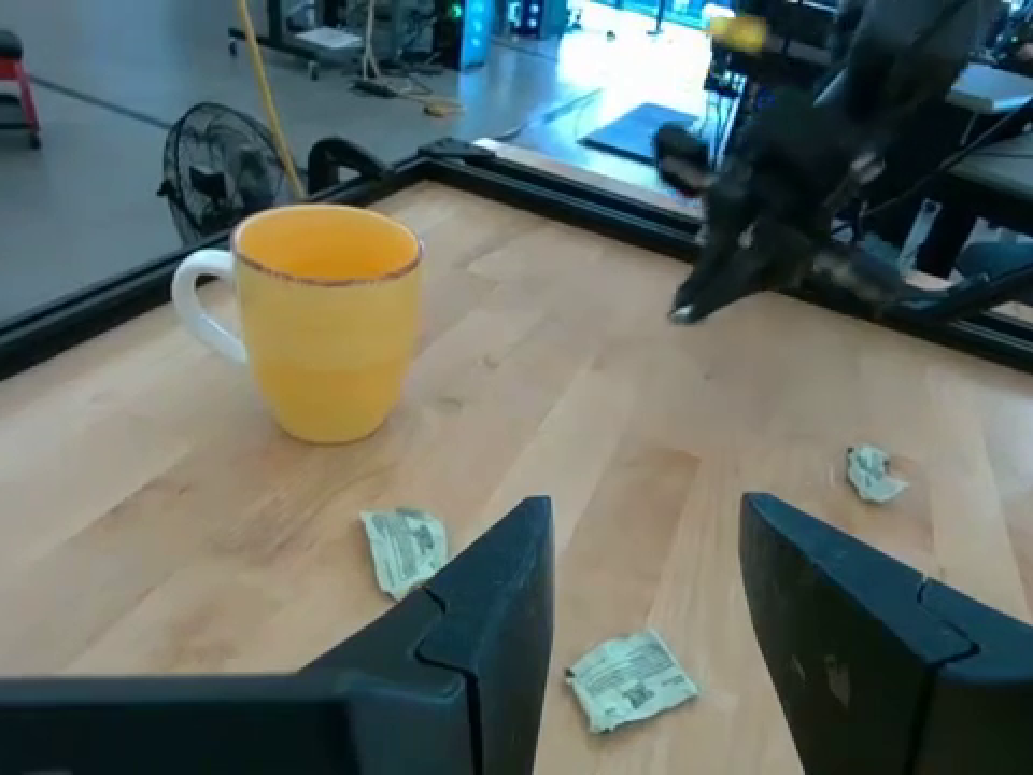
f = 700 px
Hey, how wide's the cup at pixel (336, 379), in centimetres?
10.7 centimetres
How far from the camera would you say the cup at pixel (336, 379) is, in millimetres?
333 millimetres
